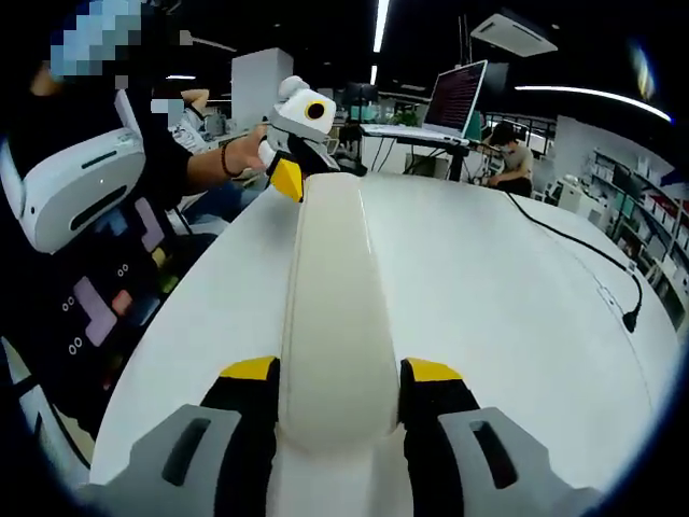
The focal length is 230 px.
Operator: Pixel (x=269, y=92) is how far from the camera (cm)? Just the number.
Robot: 360.5
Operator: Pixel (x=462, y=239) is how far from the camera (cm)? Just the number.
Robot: 27.6
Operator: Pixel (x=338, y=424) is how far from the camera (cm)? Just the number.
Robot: 7.6
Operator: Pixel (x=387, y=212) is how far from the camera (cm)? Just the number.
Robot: 33.5
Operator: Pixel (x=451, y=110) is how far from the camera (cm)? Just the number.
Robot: 48.9
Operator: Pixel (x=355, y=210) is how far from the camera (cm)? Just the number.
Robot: 19.2
